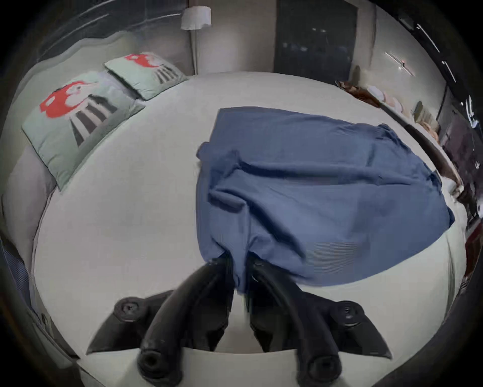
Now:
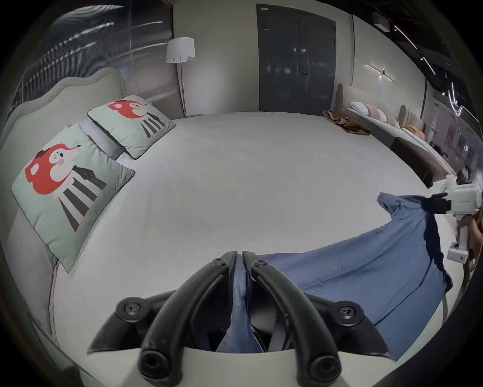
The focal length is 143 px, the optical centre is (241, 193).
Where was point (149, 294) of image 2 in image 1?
[132, 174]
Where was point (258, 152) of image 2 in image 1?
[265, 91]
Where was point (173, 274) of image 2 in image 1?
[164, 153]
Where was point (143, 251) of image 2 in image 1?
[140, 145]
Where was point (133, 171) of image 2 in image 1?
[144, 106]
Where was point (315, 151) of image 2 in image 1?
[321, 99]
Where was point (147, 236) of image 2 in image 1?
[148, 135]
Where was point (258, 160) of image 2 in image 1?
[264, 94]
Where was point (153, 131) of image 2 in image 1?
[166, 79]
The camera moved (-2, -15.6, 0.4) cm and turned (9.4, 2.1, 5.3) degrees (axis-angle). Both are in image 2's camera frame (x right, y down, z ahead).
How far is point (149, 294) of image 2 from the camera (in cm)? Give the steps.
Match in image 1: (132, 174)
Lens distortion: too large to triangulate
Estimated depth ≈ 17.0 cm
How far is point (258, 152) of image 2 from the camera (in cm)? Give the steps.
Match in image 1: (265, 91)
Lens distortion: too large to triangulate
Estimated depth ≈ 47.1 cm
